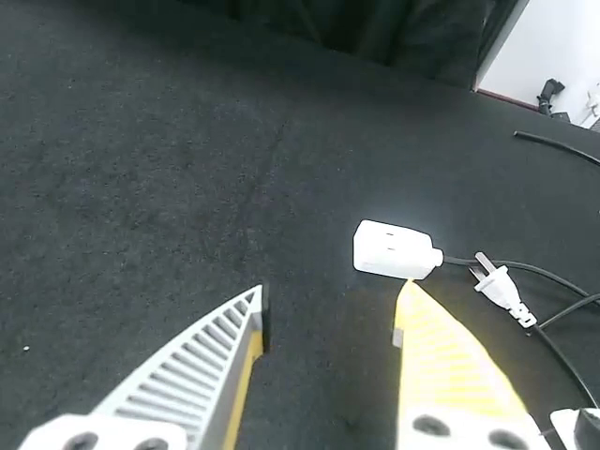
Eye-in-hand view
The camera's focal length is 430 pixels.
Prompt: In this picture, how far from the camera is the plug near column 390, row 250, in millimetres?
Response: 264 millimetres

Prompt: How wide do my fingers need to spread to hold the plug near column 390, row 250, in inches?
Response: 1.3 inches

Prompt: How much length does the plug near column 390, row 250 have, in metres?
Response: 0.057 metres

